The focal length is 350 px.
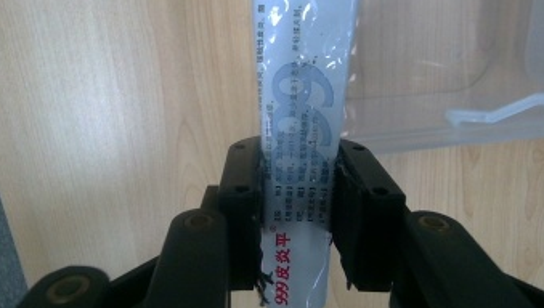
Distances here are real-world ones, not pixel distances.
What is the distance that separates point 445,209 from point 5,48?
1.098 feet

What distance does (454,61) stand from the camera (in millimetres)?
255

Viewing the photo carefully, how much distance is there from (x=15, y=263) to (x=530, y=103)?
44.67 inches

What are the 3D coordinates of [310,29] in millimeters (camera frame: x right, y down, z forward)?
(9, -28, 79)

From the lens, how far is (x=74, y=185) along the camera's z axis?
0.767 feet

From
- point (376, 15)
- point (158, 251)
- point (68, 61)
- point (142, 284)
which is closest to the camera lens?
point (142, 284)

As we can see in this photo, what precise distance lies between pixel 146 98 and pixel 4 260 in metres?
0.972

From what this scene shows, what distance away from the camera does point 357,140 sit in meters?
0.259

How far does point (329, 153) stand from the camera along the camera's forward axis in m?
0.089

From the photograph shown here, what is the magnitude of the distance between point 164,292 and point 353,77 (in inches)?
8.62

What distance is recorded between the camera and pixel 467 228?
302mm

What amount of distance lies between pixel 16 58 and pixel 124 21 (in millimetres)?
69

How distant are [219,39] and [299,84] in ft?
0.514

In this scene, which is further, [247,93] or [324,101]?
[247,93]

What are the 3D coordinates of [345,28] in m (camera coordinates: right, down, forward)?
(0.017, -0.029, 0.080)

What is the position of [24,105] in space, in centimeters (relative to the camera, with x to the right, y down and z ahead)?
(-15.7, -3.1, 21.5)

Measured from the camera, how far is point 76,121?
8.76 inches

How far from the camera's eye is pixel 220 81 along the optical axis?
23.1 cm

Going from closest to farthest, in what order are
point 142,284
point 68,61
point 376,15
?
point 142,284 < point 68,61 < point 376,15

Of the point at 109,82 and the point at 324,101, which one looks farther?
the point at 109,82

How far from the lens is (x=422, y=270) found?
0.064 meters

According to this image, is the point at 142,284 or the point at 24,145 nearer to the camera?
the point at 142,284

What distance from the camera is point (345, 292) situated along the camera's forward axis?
299 millimetres
